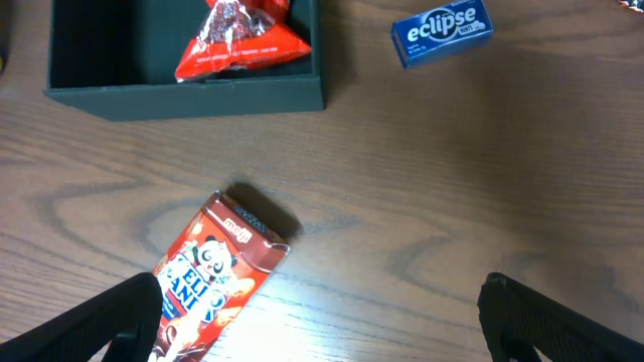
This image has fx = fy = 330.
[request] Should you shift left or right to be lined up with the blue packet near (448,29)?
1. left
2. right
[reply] 2
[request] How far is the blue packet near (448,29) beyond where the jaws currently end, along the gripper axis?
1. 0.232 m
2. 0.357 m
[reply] 1
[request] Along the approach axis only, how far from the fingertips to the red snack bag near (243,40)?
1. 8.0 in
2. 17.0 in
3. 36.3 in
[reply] 1
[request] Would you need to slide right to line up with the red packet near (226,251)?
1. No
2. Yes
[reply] 1
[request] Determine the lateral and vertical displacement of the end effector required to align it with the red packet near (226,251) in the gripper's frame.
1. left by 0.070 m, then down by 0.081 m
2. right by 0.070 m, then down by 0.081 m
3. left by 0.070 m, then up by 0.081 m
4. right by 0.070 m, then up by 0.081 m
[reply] 1
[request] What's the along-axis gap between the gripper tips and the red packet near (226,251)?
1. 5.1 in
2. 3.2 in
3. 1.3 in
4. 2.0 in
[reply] 1
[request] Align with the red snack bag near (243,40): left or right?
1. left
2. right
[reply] 1
